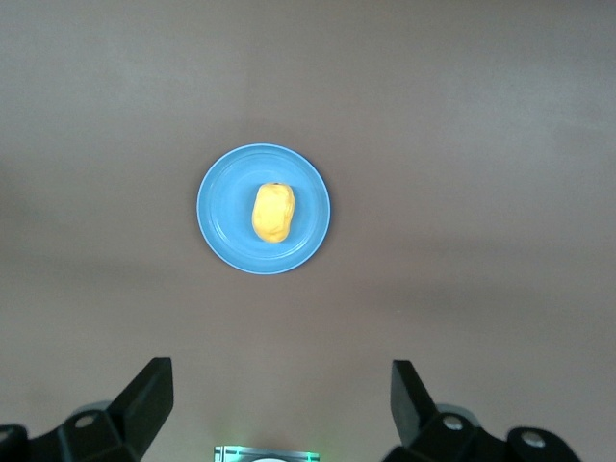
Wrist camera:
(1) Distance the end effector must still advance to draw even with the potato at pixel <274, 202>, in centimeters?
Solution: 37.6 centimeters.
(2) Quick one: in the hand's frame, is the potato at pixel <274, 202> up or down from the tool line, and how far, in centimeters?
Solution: 5.9 centimeters up.
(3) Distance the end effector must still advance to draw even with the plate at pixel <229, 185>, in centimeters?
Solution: 41.5 centimeters.
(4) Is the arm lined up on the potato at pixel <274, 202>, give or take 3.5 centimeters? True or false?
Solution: False.
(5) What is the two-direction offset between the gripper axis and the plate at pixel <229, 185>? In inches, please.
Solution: 4.2 inches left and 3.3 inches up.
